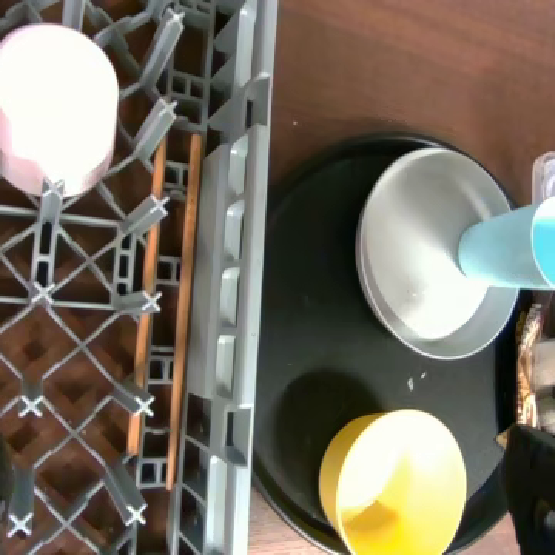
(1) How do I reposition the tool tip sideways and up or down so it's aimed at the pink cup at (51, 108) (centimeters)? Digits only. Use signs: + is left and up.
Solution: [+9.8, +4.0]
(2) please estimate depth for the pink cup at (51, 108)
(in centimeters) Digits only.
Solution: 23.6
